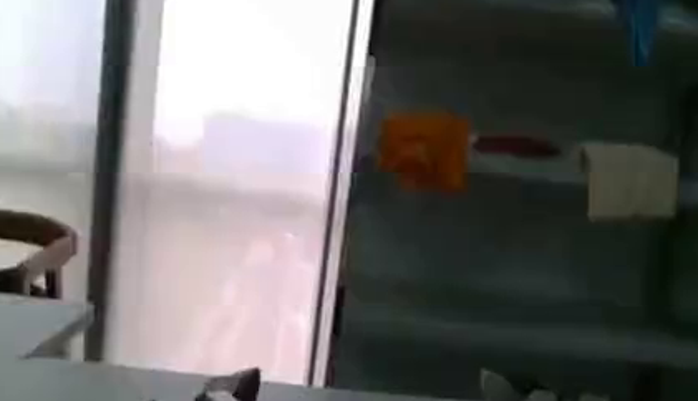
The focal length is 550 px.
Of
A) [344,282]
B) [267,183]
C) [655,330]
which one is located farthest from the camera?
[267,183]

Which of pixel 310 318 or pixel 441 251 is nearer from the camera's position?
pixel 441 251

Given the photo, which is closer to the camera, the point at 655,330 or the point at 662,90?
the point at 655,330

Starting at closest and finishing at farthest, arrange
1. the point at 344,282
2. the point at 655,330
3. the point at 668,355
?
the point at 344,282, the point at 668,355, the point at 655,330

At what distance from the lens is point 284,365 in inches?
67.81

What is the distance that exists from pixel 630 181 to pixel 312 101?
0.905 m

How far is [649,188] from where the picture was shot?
116.1cm

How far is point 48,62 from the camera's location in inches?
65.39

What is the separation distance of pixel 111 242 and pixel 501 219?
1177 mm

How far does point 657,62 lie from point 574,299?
655 millimetres

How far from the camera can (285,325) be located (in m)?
1.711

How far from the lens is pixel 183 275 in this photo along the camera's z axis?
66.98 inches

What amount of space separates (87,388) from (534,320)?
1.029 meters

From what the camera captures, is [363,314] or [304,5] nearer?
[363,314]

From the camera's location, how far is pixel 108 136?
1.663 meters

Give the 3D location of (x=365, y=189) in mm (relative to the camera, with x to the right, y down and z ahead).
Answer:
(44, -26, 1490)

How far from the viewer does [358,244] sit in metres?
1.500

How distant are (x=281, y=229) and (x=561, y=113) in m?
0.877

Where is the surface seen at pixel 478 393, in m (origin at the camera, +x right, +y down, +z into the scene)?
(0.368, 0.551, 1.522)

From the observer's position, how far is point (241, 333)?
171.3cm

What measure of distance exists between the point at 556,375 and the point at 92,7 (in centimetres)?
173.0

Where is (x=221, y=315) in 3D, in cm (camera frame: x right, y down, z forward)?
(-40.7, 36.7, 170.8)

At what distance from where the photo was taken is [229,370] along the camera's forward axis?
1715 mm
